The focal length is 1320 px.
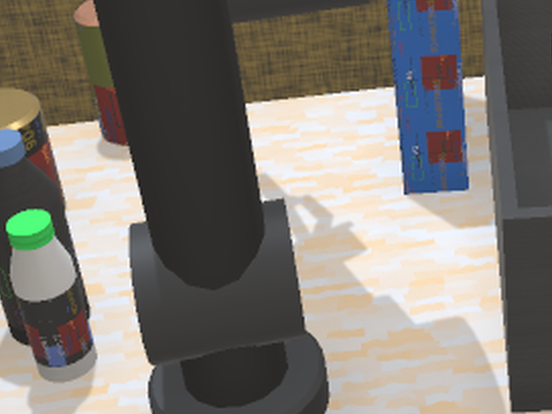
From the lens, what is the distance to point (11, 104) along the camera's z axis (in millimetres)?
1140

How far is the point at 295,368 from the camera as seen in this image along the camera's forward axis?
94.5 cm

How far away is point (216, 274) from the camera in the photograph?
0.851m

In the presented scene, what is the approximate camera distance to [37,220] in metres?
0.964

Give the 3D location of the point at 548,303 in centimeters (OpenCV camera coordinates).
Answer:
(17.9, 6.4, 86.5)

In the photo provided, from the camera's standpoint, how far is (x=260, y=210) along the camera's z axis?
0.853 meters

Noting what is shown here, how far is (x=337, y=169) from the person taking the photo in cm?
119.6

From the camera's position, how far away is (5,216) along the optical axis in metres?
0.989

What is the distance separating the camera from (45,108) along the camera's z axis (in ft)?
5.497

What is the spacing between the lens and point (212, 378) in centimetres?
91.0
